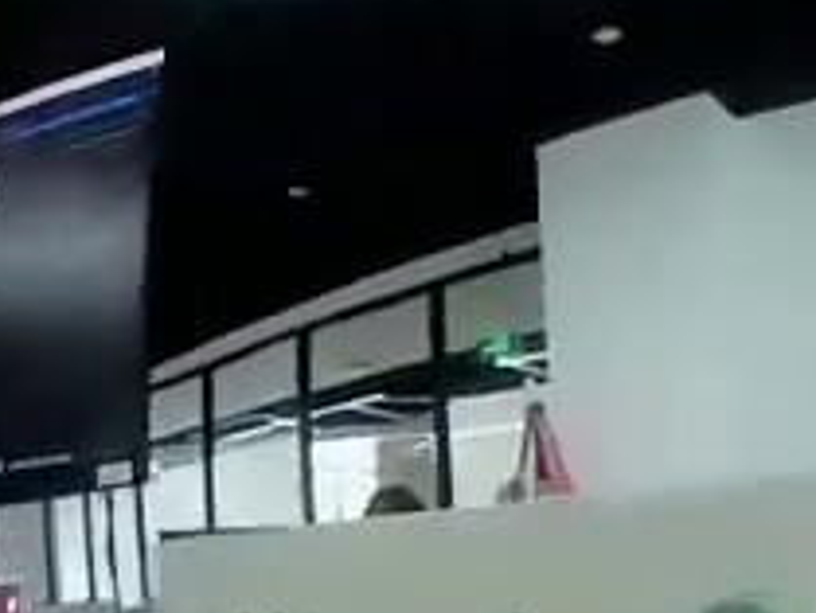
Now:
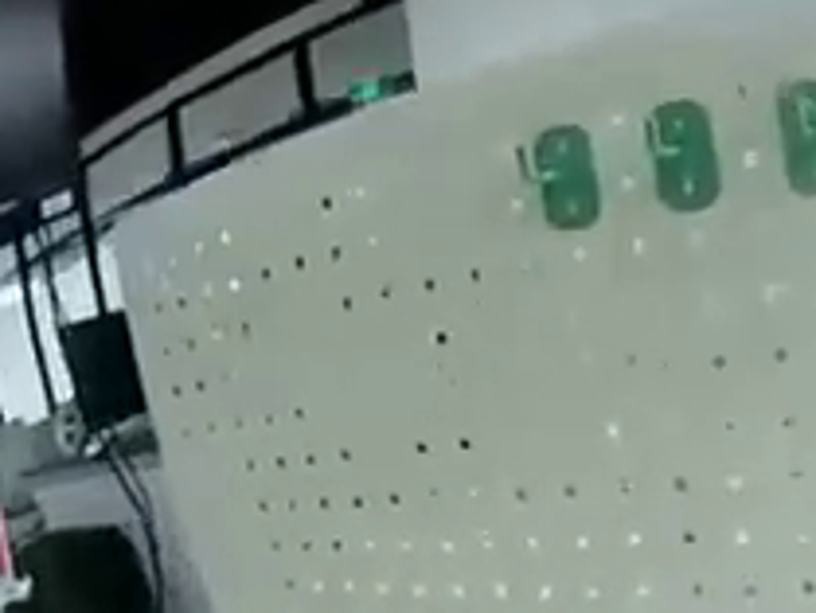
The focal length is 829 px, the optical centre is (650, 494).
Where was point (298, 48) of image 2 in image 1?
[433, 292]
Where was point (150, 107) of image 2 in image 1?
[278, 325]
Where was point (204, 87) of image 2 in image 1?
[336, 315]
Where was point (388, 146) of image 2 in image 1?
[485, 572]
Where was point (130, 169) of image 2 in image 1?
[256, 381]
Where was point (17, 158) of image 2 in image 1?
[76, 403]
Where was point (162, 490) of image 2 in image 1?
out of view
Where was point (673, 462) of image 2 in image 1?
out of view
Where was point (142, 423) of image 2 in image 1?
out of view
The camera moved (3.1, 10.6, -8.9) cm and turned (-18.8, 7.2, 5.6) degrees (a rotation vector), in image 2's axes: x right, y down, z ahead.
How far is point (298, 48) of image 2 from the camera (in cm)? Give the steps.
In image 1: (433, 292)
Lens distortion: too large to triangulate
Estimated depth: about 355.7 cm
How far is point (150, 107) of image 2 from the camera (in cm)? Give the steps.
In image 1: (278, 325)
Lens distortion: too large to triangulate
Estimated depth: about 392.1 cm
